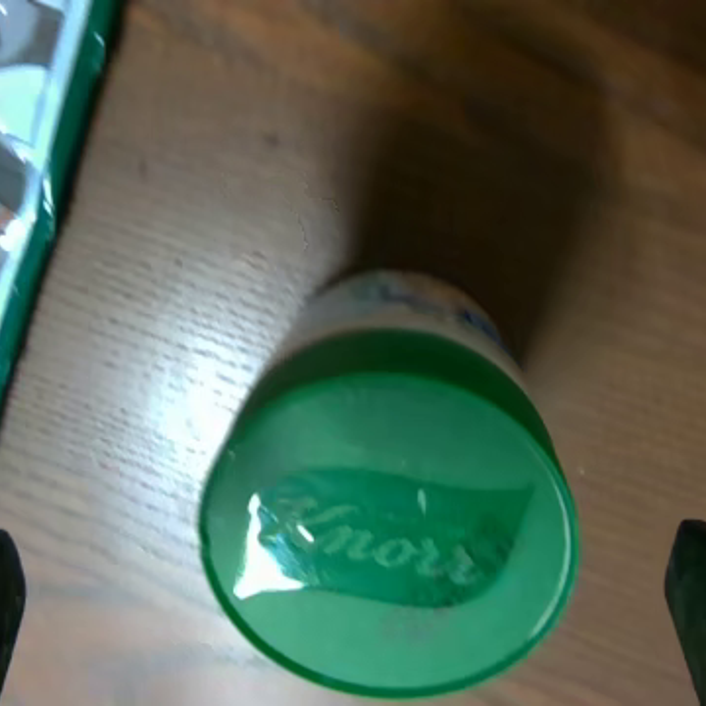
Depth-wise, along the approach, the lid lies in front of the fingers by 13mm.
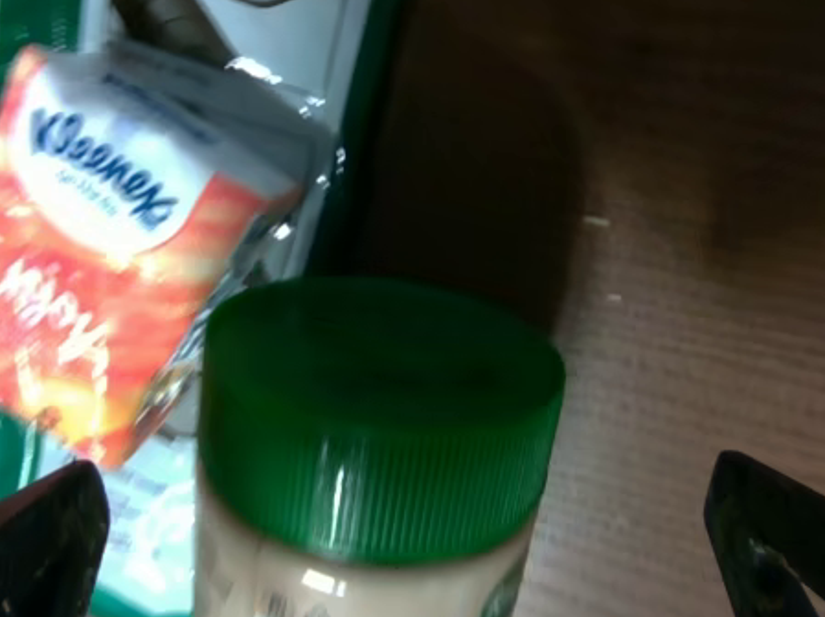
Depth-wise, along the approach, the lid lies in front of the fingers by 5mm.
